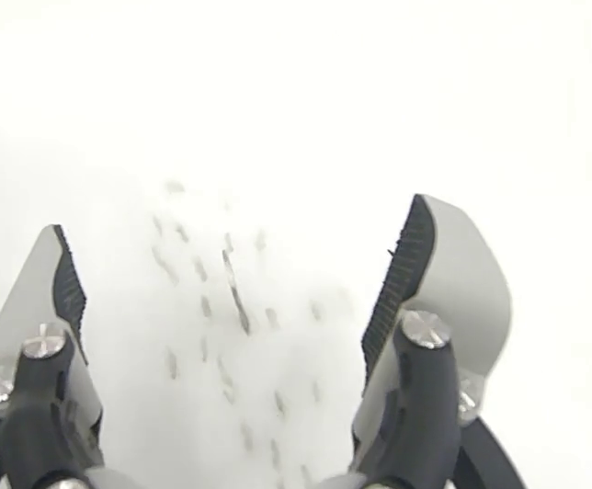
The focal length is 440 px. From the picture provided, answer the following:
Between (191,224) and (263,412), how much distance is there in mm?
73

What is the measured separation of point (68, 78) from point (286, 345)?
15.0 centimetres

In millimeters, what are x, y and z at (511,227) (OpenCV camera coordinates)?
(92, -8, 206)

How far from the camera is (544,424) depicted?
0.18 metres

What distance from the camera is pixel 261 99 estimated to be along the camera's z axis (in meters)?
0.20

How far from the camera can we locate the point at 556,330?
0.640 feet

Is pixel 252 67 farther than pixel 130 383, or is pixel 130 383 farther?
pixel 252 67

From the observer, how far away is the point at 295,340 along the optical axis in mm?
166

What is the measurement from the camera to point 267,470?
15.0 cm

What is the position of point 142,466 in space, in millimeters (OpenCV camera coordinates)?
(-49, 73, 141)

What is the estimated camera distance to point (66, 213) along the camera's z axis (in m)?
0.16

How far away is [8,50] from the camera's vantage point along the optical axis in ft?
0.59

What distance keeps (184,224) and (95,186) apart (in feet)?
0.13

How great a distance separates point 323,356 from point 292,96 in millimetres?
115

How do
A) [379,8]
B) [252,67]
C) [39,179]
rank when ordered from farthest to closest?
[379,8] > [252,67] > [39,179]

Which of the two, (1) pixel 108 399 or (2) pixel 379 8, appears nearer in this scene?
(1) pixel 108 399

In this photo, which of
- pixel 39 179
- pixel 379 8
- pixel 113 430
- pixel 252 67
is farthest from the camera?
pixel 379 8

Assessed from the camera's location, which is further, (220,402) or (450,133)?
(450,133)

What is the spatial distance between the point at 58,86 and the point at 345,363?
0.17 meters

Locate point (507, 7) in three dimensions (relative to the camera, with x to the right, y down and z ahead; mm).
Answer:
(117, -131, 255)

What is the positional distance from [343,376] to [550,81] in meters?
0.19

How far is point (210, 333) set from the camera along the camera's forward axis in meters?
0.16

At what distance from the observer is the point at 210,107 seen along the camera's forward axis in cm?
19.1
